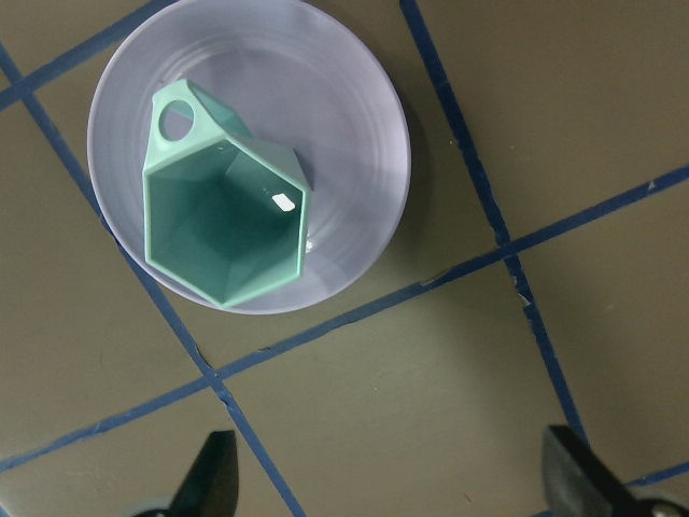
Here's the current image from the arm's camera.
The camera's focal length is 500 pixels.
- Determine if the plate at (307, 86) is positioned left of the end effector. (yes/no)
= yes
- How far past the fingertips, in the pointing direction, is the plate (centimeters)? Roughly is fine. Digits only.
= 17
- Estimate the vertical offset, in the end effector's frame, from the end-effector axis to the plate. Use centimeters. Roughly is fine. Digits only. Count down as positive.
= -15
